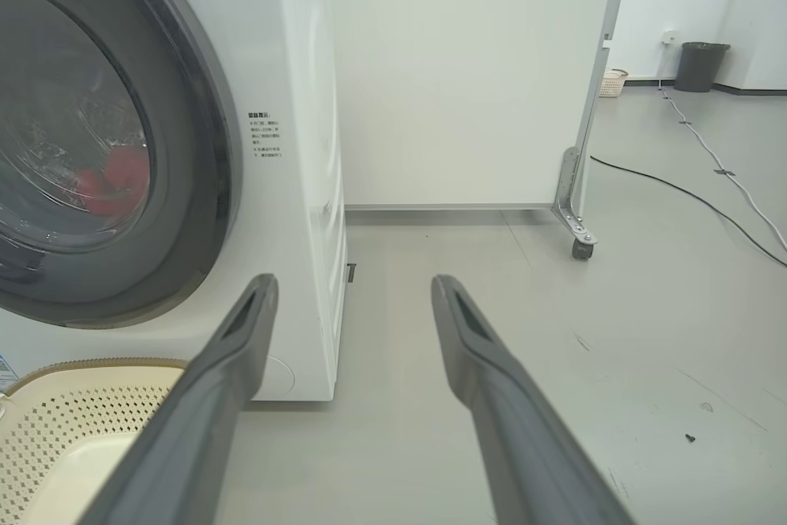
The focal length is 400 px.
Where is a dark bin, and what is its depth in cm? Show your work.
Position in the image: (700, 54)
Edges: (679, 62), (718, 70)
Size in the image = sqrt((718 - 679)**2 + (70 - 62)**2) = 40 px
True size ~ 22.0 cm
Depth = focal length * true size / size in the image = 400 * 22.0 / 40 = 220.0 cm
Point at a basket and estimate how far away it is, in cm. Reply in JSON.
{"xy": [22, 484], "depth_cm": 51.3}
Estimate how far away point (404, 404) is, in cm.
65.0
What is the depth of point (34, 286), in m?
0.475
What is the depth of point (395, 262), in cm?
101.0
